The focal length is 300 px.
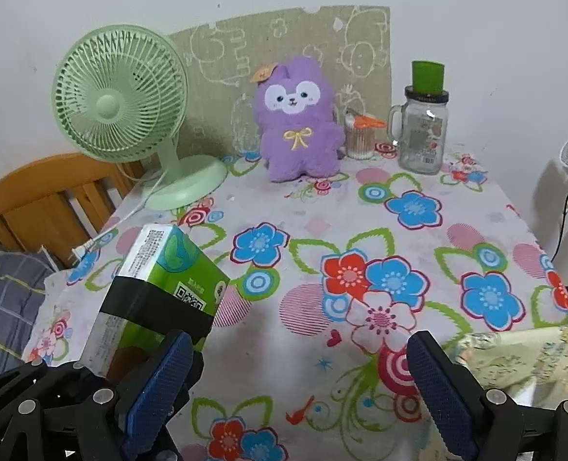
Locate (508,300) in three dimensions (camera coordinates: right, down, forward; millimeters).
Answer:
(241, 71, 250)

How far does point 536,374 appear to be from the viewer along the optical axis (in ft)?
0.461

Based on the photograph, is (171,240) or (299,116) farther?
(299,116)

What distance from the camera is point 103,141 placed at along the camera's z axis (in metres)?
0.361

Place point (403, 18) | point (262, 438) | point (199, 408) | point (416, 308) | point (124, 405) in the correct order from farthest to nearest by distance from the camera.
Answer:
point (403, 18), point (416, 308), point (199, 408), point (262, 438), point (124, 405)

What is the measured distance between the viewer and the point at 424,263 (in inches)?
12.27

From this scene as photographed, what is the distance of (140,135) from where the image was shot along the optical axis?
1.218 feet

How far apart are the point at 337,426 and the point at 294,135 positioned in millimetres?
397

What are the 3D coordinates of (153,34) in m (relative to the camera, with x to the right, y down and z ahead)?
(-0.167, -0.252, 0.293)

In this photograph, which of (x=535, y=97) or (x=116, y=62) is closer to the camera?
(x=116, y=62)

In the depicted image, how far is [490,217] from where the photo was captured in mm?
352

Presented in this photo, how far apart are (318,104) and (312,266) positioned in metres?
0.271

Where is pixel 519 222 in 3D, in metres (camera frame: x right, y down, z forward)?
(0.341, -0.020, 0.337)

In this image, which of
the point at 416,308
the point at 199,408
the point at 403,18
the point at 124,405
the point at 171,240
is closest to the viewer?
the point at 124,405

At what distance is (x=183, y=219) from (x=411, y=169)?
379mm

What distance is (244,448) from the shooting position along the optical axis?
193 mm

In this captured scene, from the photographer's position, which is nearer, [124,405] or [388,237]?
[124,405]

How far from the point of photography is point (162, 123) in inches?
14.86

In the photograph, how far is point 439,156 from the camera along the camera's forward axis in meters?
0.425

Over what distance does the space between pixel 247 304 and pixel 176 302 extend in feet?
0.634

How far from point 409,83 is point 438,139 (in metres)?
0.163

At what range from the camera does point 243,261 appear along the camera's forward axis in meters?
0.360

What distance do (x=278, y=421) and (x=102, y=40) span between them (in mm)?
472
